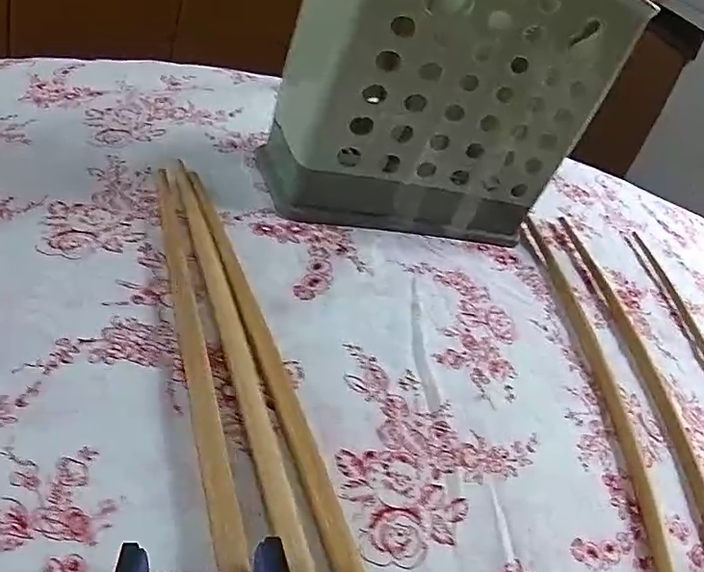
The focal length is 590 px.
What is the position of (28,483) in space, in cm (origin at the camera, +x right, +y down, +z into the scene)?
(-7.4, 4.4, 11.6)

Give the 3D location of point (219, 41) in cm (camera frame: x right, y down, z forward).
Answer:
(-27.3, -58.0, 128.8)

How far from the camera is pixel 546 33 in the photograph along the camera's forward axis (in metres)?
0.209

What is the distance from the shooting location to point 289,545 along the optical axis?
128mm

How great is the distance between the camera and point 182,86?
30.0 centimetres

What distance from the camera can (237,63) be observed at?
1338mm

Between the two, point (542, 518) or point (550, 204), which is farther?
point (550, 204)

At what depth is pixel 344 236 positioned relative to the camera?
0.789 ft

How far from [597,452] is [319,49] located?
0.175m

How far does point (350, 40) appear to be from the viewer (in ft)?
0.630

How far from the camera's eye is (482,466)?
173mm

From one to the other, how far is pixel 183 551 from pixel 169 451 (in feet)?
0.090

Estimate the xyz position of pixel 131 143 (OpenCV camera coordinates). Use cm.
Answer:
(-9.1, -6.5, 24.1)

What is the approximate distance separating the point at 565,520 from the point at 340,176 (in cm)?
14.9

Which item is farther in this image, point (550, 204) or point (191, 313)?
point (550, 204)

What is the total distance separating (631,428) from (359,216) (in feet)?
0.455

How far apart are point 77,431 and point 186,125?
17.8 cm

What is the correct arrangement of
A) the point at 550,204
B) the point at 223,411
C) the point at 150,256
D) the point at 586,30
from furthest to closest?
the point at 550,204
the point at 586,30
the point at 150,256
the point at 223,411

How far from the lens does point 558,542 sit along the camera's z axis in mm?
163

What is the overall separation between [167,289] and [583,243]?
243 millimetres

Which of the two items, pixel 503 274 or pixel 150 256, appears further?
pixel 503 274

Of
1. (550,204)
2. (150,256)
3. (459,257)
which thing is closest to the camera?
(150,256)

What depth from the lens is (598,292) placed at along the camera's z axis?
0.977ft
